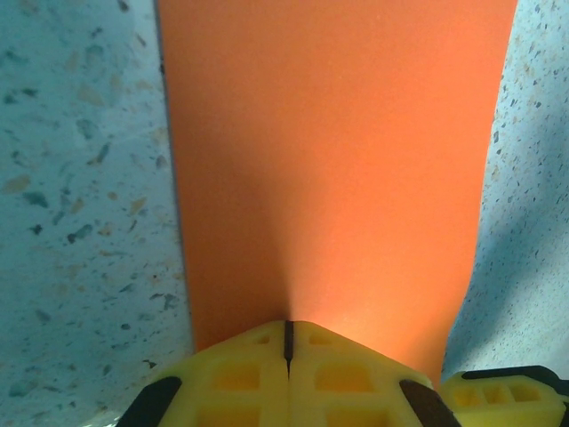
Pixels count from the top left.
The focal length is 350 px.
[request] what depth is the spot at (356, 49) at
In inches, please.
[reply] I'd estimate 3.0 in.
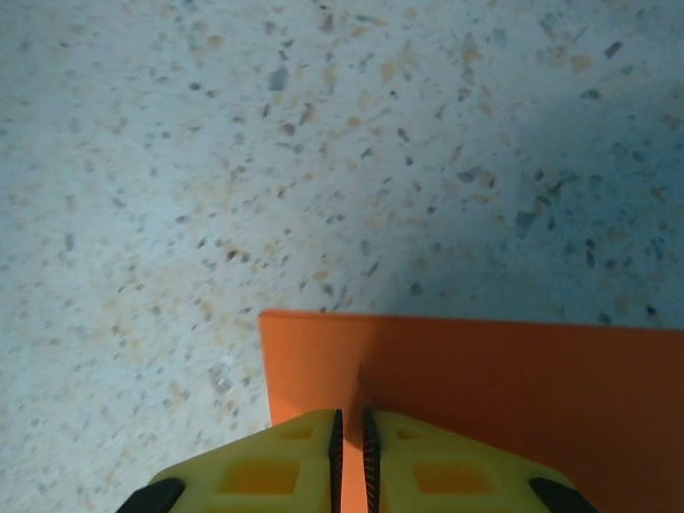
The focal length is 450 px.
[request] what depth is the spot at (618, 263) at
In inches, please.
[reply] I'd estimate 2.7 in.
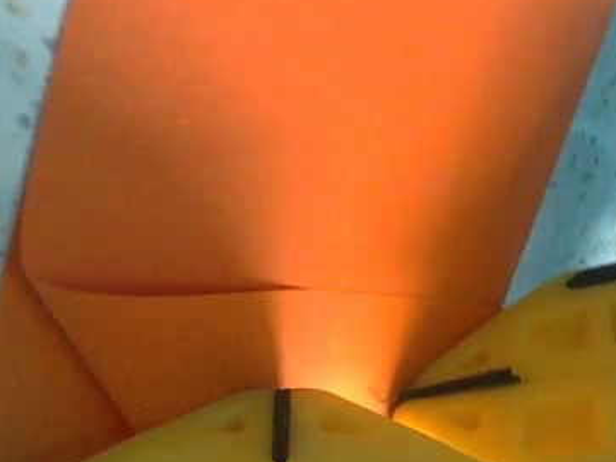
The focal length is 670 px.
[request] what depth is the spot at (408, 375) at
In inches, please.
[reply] I'd estimate 4.6 in.
